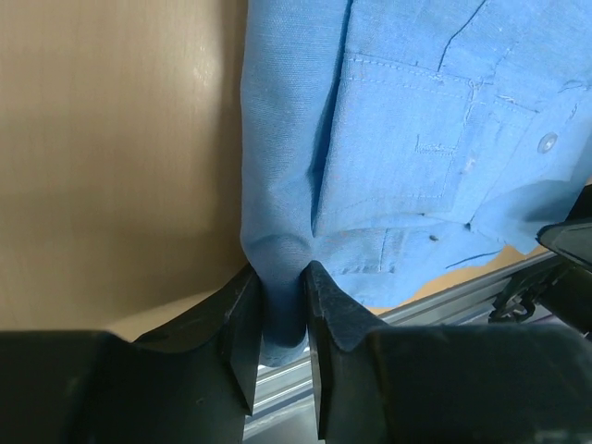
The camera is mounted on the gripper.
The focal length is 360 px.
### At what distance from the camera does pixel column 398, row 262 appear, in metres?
That's 0.198 m.

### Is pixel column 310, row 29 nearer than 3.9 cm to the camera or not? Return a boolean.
false

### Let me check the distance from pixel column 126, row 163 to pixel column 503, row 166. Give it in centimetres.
roughly 19.4 cm

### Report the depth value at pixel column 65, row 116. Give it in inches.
The camera is 3.2 in from pixel column 65, row 116.

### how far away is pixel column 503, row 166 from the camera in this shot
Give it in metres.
0.202 m.

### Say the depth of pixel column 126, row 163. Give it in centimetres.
Its depth is about 9.4 cm.

